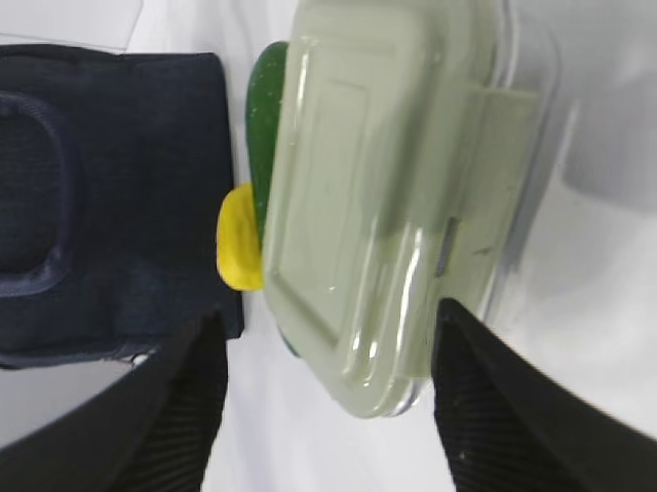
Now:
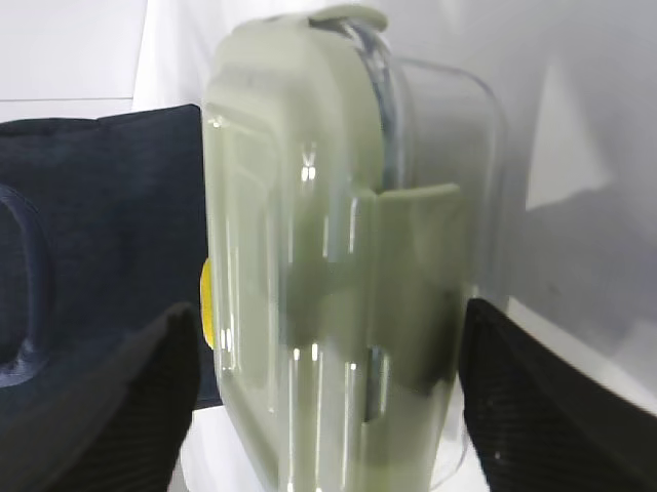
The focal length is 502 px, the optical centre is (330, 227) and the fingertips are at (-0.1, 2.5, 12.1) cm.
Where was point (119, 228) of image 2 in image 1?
[139, 158]
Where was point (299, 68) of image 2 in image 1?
out of view
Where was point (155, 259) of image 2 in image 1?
[172, 193]
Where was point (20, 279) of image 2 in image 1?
[44, 195]
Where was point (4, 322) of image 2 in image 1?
[23, 235]
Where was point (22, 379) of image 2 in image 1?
[43, 287]
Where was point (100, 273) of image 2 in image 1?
[119, 199]
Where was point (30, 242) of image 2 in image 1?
[65, 157]
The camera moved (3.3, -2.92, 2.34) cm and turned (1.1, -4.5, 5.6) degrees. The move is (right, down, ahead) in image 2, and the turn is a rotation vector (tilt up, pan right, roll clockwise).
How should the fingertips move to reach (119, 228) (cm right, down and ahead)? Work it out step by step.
Same point in image 1: (139, 158)
Lens distortion: small
With the camera's turn undone = (139, 158) rotated by (-1.1, 4.5, -5.6) degrees = (178, 186)
Shift in x = 178 − 119 = 59 px
Pixels from centre = 178 − 330 = -152 px
Depth = (focal length × move right − pixels from centre × move ahead) / shift = (502 × 3.3 − (-152) × 2.34) / 59 = (1656.6 − (-355.68)) / 59 = 2012.28 / 59 = 34.1 cm
Right of the camera = (x − centre x) × depth / focal length = (119 − 330) × 34.1 / 502 = -14.3 cm
Down from the camera = (y − centre y) × depth / focal length = (228 − 227) × 34.1 / 502 = 0.1 cm
From the fingertips = (right, down, depth) − fingertips = (-14.3, 0.1, 34.1) − (-0.1, 2.5, 12.1) = (-14.2, -2.4, 22.0) cm
Between the fingers? no
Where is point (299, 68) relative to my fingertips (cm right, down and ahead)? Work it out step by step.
Same point in image 1: out of view, so can't triangulate
Depth ≈ 10.6 cm
Right of the camera = (x − centre x) × depth / focal length = (299 − 330) × 10.6 / 502 = -0.7 cm
Down from the camera = (y − centre y) × depth / focal length = (68 − 227) × 10.6 / 502 = -3.4 cm
From the fingertips = (right, down, depth) − fingertips = (-0.7, -3.4, 10.6) − (-0.1, 2.5, 12.1) = (-0.6, -5.9, -1.5) cm
Between the fingers? no
